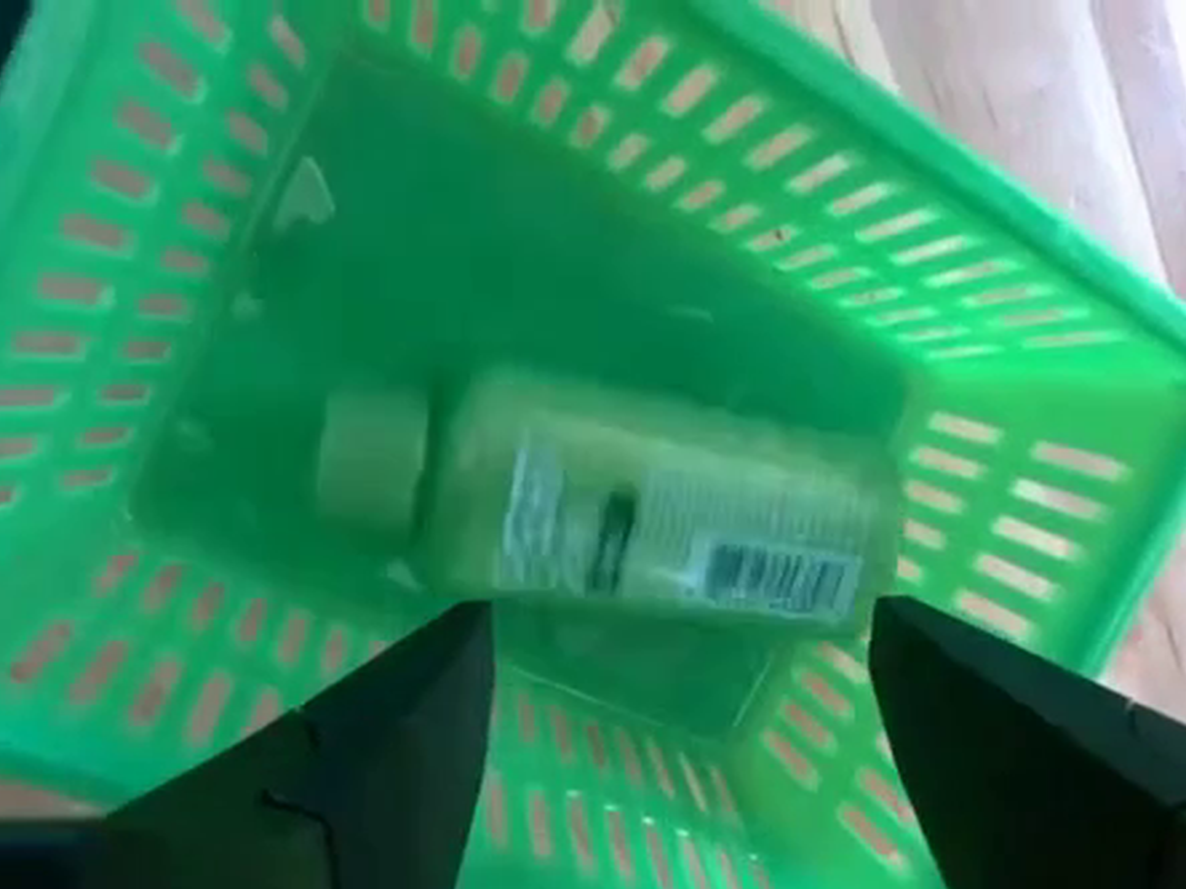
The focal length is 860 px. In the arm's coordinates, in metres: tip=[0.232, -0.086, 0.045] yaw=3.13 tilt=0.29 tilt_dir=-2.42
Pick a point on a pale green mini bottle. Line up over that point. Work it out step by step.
Pale green mini bottle: at (626, 508)
Spot straight below the gripper: (649, 575)
Error right in the image: about -0.003 m
Error up in the image: about 0.011 m
Image right, in the arm's axes = (cos(yaw), sin(yaw)) = (cos(3.13), sin(3.13)) = (-1.000, 0.012)
Image up, in the arm's axes = (-sin(yaw), cos(yaw)) = (-0.012, -1.000)
Move = error right * image right + error up * image up = -0.003 * (-1.000, 0.012) + 0.011 * (-0.012, -1.000) = (0.003, -0.011) m
New position = tip + move = (0.232, -0.086) + (0.003, -0.011) = (0.235, -0.097) m
Length of the move = sqrt(0.003^2 + (-0.011)^2) = 0.011 m
Lined up to begin with (within 0.02 m)? 0.011 < 0.02, so yes
